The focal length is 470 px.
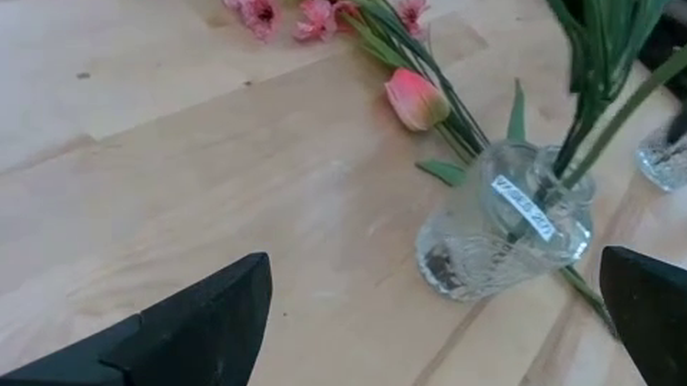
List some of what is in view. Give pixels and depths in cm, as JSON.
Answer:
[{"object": "pink bud", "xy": [415, 96], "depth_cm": 30.8}]

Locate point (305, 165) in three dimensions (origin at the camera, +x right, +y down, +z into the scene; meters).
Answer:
(-0.021, -0.016, 0.272)

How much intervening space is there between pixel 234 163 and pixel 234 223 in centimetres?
3.6

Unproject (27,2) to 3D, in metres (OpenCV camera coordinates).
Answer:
(-0.163, -0.099, 0.254)

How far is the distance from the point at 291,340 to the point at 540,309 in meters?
0.165

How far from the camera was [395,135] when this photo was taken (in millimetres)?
316

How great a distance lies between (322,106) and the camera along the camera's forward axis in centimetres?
30.1

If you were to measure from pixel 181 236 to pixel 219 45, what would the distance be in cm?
13.3

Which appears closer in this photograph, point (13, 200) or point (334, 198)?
point (13, 200)

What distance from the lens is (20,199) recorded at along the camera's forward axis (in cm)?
20.4

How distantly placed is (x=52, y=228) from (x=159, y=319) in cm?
15.7

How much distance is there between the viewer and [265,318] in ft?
0.344

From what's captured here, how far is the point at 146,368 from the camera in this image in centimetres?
6.5

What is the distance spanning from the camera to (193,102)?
264 millimetres

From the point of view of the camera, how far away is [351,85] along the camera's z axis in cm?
32.3

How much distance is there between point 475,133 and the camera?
0.348 metres

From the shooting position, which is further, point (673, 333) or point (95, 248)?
point (95, 248)

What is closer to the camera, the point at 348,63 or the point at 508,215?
the point at 508,215
